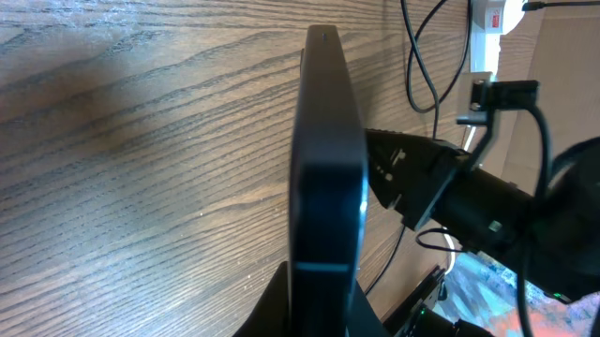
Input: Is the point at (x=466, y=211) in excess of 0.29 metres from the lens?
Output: no
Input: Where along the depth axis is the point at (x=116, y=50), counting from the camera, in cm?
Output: 15.9 centimetres
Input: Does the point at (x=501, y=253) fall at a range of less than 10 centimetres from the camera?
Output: no
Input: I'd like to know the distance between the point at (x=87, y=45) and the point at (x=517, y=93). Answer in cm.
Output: 26.7 centimetres
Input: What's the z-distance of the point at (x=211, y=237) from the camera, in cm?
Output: 23.5 centimetres
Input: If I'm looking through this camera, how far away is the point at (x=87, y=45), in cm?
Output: 15.0 centimetres
